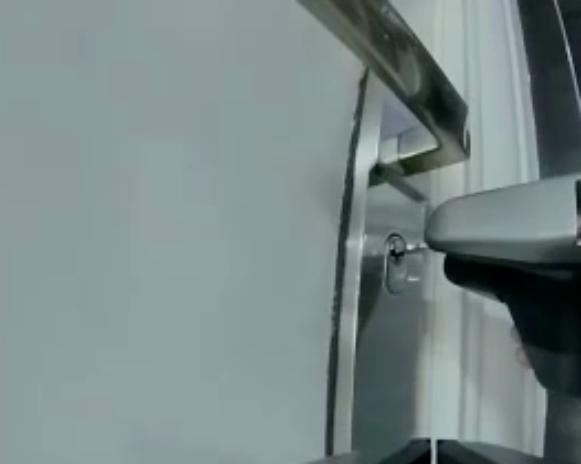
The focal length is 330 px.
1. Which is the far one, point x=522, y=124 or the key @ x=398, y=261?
point x=522, y=124
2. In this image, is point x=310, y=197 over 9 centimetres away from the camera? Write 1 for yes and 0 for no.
1
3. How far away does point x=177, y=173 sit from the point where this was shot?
14.0 centimetres
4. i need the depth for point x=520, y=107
29.7 centimetres
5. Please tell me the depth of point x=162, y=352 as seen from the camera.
12.4 centimetres
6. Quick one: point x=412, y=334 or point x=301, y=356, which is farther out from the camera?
point x=412, y=334
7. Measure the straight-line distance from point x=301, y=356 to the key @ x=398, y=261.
8.2 centimetres
